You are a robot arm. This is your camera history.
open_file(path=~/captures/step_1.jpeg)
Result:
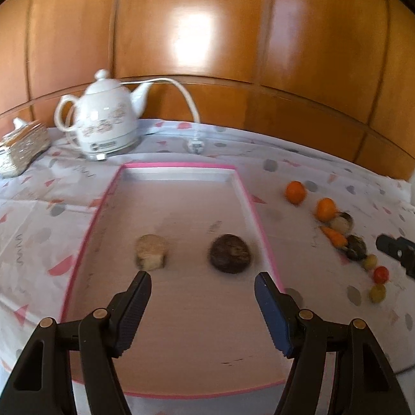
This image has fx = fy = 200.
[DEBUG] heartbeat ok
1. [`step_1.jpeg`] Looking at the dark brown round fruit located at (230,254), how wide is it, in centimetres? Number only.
4.4
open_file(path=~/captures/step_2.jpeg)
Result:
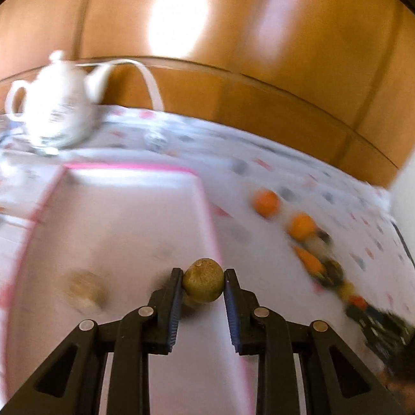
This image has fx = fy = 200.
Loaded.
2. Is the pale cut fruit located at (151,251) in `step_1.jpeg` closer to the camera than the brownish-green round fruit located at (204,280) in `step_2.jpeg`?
Nope.
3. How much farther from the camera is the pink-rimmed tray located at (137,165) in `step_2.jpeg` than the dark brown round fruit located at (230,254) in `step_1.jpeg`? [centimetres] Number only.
5.3
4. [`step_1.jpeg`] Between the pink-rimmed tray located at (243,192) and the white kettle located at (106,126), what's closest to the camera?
pink-rimmed tray
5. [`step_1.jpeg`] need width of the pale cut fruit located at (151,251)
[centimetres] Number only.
3.1
